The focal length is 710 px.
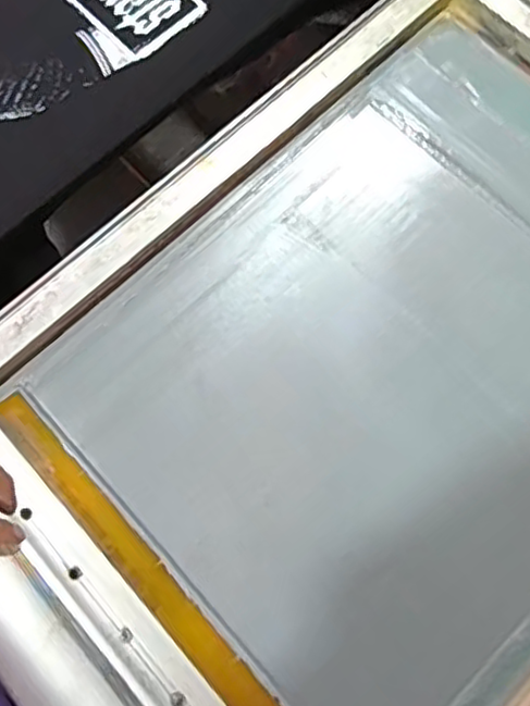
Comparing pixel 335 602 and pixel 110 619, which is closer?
pixel 110 619

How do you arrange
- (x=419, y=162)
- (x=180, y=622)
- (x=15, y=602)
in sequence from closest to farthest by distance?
1. (x=15, y=602)
2. (x=180, y=622)
3. (x=419, y=162)

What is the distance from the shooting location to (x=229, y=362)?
0.560 meters

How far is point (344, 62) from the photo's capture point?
606 mm

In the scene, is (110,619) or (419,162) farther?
(419,162)

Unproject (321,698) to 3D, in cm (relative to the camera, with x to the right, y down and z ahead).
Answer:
(3.3, 22.3, 51.0)

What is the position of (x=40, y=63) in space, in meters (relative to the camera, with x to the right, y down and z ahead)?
(-0.201, -0.261, 0.597)

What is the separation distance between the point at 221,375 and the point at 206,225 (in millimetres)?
126

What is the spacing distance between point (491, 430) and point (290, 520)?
166 mm

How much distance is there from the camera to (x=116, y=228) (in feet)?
1.785

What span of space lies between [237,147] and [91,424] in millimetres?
252

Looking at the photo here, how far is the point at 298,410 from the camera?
558mm

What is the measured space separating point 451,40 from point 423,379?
0.320 meters

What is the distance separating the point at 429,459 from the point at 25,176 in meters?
0.390

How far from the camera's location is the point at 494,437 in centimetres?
57.2

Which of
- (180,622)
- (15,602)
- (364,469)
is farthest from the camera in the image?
(364,469)

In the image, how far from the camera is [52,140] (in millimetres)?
577

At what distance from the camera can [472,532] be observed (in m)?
0.559

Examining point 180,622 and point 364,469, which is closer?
point 180,622

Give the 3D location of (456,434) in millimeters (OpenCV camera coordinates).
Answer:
(137, 56, 567)

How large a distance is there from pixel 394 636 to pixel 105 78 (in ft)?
1.628

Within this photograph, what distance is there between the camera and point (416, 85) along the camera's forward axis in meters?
0.647

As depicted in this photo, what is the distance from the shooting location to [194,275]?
573mm
